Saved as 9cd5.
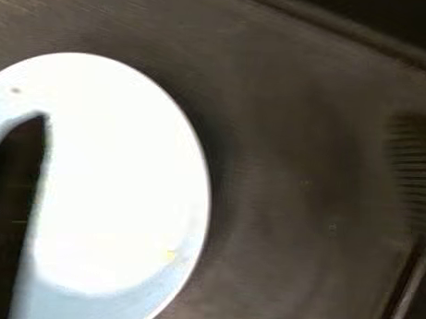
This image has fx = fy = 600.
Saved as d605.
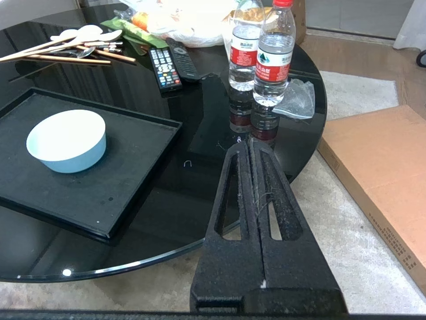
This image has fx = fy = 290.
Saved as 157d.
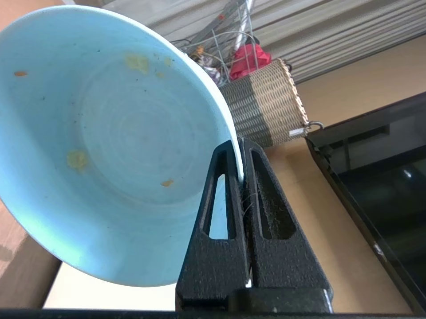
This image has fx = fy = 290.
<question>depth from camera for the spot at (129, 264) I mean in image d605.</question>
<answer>about 373 mm</answer>
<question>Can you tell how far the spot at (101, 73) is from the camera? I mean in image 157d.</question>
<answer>about 143 mm</answer>
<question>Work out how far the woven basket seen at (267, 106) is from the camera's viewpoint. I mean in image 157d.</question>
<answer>about 955 mm</answer>
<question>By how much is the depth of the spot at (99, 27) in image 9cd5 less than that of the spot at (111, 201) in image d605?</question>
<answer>143 mm</answer>
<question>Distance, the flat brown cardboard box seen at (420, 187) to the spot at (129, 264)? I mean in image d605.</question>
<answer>about 939 mm</answer>
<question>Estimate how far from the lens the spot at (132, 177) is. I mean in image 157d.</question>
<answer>about 174 mm</answer>
